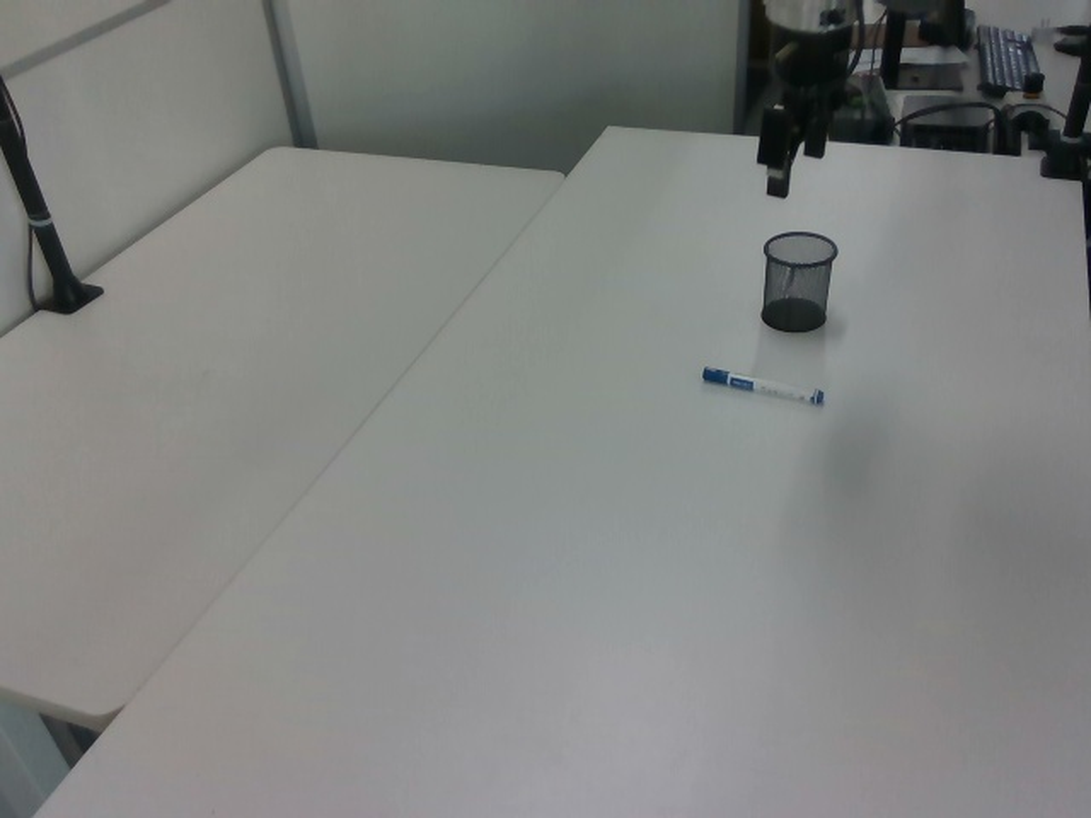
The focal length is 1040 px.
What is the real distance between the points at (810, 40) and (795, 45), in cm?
1.8
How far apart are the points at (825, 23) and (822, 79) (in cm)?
5.6
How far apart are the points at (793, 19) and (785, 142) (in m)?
0.109
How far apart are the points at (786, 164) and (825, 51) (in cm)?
10.9
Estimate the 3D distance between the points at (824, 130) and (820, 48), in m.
0.140
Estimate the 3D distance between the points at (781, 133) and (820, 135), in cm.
12.7
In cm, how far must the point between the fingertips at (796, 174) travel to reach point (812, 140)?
4.7
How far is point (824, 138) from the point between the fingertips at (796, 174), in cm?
4.9
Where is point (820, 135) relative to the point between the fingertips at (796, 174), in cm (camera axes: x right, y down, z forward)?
2.6, -4.2, 0.6
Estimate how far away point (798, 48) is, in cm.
95.6
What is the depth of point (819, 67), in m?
0.962
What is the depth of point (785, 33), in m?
0.961
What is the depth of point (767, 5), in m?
0.956
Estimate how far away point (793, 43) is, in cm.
96.0
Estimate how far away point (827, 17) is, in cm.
92.5
